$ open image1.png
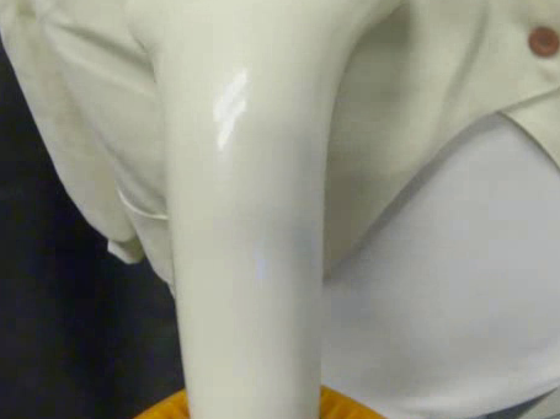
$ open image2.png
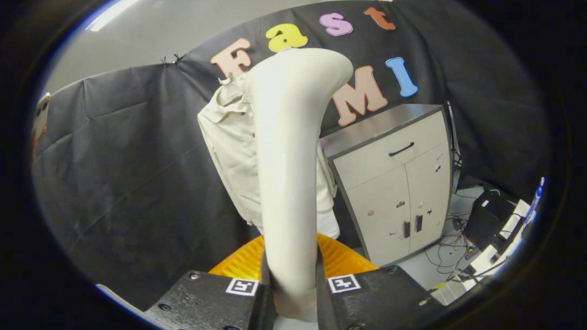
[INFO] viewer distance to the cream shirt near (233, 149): 58.6 cm.
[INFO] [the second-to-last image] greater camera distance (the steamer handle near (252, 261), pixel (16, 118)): Pixel (16, 118).
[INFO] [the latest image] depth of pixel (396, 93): 82.2 cm.
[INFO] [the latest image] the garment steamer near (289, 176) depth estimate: 9.0 cm.
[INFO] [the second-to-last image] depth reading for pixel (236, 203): 9.1 cm.
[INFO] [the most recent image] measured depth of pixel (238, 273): 7.9 cm.
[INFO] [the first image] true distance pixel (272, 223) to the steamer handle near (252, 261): 1.1 cm.
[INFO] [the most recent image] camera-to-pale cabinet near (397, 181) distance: 58.2 cm.
